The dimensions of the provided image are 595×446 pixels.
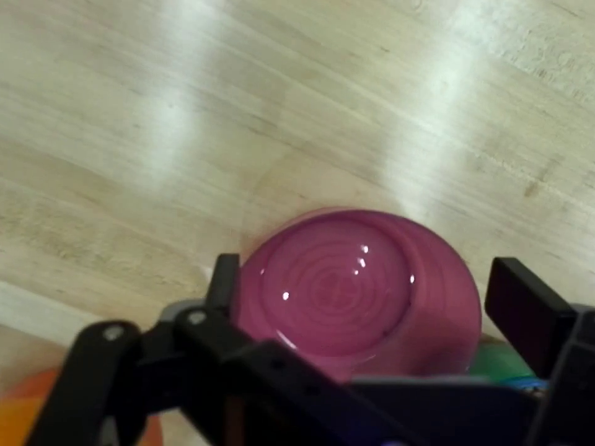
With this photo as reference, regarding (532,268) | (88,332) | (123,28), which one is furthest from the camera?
(532,268)

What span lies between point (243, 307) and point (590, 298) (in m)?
0.196

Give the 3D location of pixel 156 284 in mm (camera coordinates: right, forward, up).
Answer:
(-77, 245, -33)

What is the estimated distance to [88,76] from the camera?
0.695ft

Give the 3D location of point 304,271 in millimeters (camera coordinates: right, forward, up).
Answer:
(3, 245, -26)

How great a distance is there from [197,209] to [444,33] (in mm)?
147

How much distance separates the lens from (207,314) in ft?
0.375

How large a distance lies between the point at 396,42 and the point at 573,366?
0.169 m

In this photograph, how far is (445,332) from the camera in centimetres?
25.1

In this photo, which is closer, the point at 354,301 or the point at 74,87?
the point at 74,87

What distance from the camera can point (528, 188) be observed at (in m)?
0.242

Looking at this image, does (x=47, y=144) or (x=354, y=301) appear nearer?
(x=47, y=144)

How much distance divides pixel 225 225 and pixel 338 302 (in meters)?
0.076

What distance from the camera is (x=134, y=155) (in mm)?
224

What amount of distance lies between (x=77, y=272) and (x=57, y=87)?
0.313 feet

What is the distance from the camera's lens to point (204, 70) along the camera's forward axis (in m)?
0.215

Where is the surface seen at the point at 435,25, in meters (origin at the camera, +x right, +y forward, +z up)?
(0.064, 0.216, 0.093)

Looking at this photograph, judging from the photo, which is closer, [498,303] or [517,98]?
[498,303]

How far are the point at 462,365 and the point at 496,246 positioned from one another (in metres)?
0.068

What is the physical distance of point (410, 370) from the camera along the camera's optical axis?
257 millimetres

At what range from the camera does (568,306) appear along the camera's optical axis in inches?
5.06

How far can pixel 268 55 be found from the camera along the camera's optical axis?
8.45 inches

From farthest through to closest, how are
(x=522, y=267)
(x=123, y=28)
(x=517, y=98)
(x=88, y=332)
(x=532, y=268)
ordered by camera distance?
(x=532, y=268), (x=517, y=98), (x=123, y=28), (x=522, y=267), (x=88, y=332)
